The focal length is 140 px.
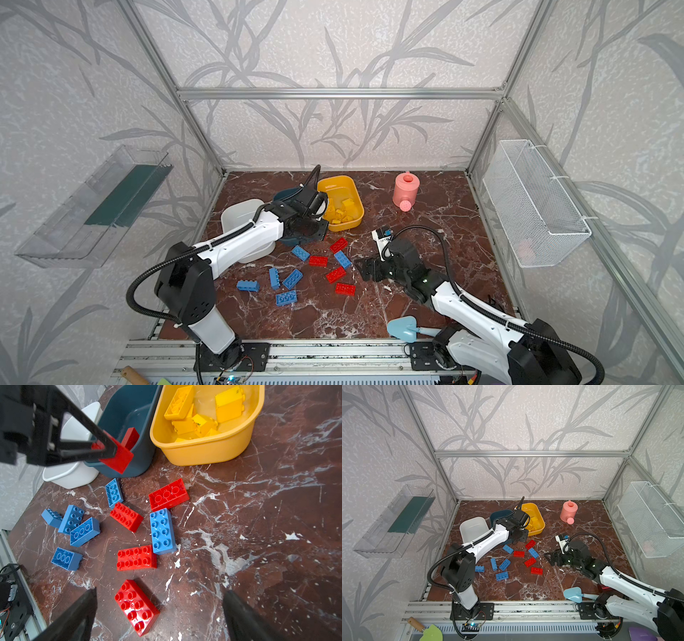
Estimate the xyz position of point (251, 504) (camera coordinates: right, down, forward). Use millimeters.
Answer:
(110, -11, 212)

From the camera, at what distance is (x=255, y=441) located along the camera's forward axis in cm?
24.5

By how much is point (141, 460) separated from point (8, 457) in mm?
199

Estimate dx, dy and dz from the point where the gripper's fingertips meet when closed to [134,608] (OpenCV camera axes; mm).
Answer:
(-40, 71, 99)

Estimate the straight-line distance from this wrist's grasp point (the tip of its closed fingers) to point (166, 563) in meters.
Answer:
0.130

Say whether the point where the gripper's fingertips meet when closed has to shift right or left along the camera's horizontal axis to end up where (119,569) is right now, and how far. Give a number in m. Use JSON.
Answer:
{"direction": "left", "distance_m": 0.074}

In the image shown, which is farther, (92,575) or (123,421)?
(123,421)

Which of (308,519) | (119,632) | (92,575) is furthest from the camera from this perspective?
(92,575)

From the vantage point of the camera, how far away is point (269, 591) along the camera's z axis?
0.559 feet

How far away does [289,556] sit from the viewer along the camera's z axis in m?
0.176

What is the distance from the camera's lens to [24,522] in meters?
0.441

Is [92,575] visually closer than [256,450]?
No

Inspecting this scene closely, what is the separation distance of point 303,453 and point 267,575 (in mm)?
162

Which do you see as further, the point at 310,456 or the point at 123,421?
the point at 123,421

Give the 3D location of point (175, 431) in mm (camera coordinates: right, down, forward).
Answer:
(9, -162, 311)

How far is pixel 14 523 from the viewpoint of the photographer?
510 mm

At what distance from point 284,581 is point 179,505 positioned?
160mm

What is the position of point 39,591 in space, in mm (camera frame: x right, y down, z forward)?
(-299, 166, 298)

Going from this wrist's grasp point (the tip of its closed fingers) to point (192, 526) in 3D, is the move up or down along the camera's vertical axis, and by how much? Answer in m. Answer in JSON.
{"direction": "up", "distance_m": 0.031}

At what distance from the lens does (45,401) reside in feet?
0.362

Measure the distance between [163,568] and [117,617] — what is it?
0.334 ft

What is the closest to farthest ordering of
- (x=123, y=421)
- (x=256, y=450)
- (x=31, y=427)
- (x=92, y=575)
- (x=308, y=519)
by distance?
1. (x=31, y=427)
2. (x=308, y=519)
3. (x=256, y=450)
4. (x=92, y=575)
5. (x=123, y=421)

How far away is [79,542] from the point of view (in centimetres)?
28.7

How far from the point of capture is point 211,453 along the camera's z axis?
22.5cm

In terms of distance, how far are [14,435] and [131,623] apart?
0.736 feet

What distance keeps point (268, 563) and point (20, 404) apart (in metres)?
0.270

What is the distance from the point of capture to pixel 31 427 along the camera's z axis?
107 millimetres
